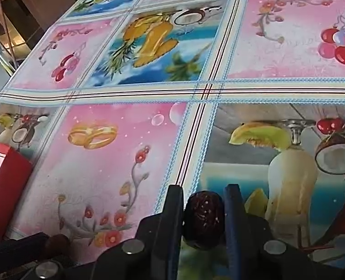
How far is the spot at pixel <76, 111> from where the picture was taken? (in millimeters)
251
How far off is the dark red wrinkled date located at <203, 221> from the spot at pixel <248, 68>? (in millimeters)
125
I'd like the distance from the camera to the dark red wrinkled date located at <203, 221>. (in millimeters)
120
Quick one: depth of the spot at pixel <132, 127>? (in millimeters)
209
